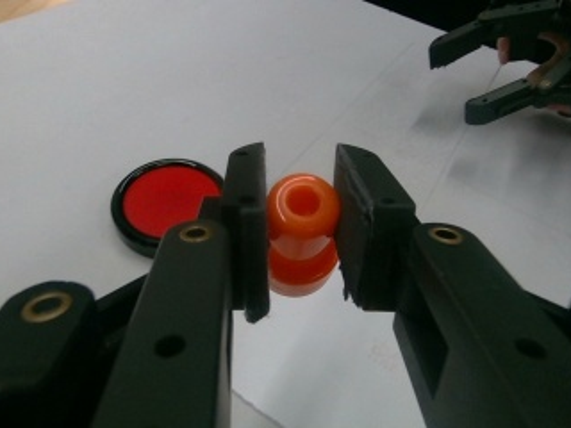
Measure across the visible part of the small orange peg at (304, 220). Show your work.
Physical size ≈ 3.5 cm
Opposite edges: (304, 175), (304, 295)
Apparent size = 295 - 175 = 120 px
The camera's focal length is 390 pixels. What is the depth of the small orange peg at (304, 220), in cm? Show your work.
Depth = focal length × physical size / apparent size = 390 × 3.5 / 120 = 11.4 cm
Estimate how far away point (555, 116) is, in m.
0.363
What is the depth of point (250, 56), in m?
0.358
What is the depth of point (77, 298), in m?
0.061
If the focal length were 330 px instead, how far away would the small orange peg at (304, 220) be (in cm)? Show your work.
Depth = focal length × physical size / apparent size = 330 × 3.5 / 120 = 9.6 cm
